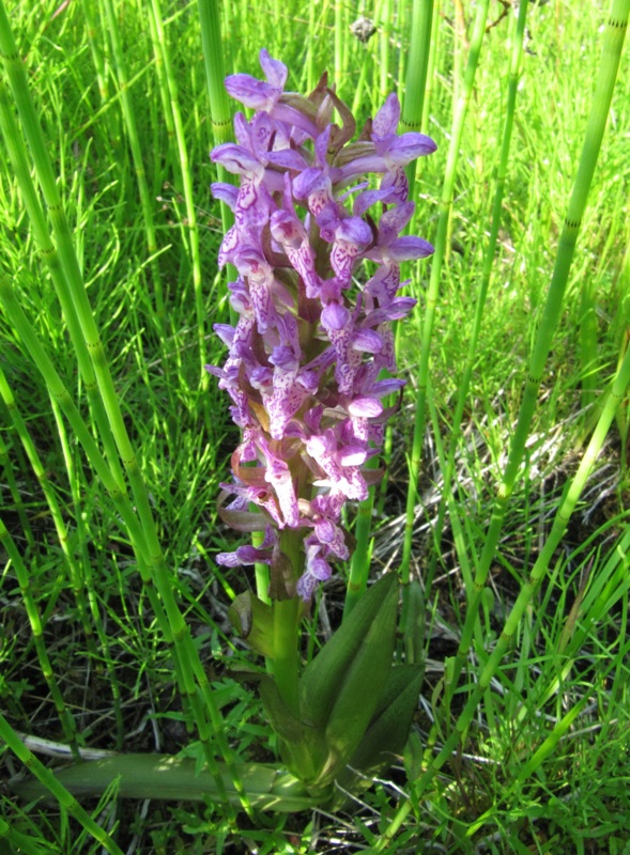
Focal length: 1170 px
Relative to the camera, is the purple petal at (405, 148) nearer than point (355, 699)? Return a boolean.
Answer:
true
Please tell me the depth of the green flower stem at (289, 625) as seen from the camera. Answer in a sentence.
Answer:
From where the picture was taken, the green flower stem at (289, 625) is about 32.1 cm away.
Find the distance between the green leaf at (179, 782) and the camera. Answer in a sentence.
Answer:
The z-distance from the camera to the green leaf at (179, 782) is 34.3 cm.
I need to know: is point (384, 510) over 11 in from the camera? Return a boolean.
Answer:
true
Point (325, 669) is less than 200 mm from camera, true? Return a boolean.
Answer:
false
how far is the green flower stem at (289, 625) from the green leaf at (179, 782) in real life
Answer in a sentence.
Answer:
The distance separating the green leaf at (179, 782) and the green flower stem at (289, 625) is roughly 6.3 cm.
